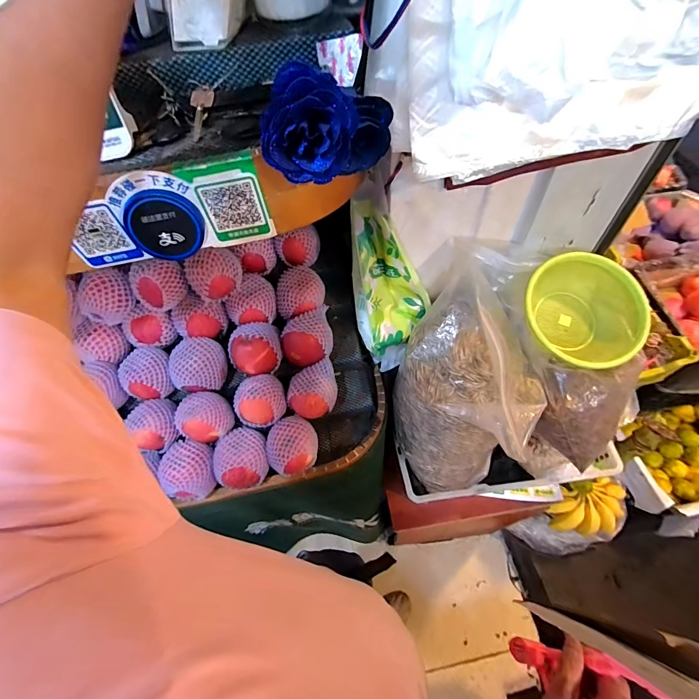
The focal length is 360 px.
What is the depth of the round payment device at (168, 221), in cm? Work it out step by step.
Endpoints: (123, 225), (205, 225)
Actual size ~ 9.1 cm
Size in pixels = 205 - 123 = 82 px
Distance from the camera = focal length * actual size / size in pixels = 360 * 9.1 / 82 = 40.0 cm
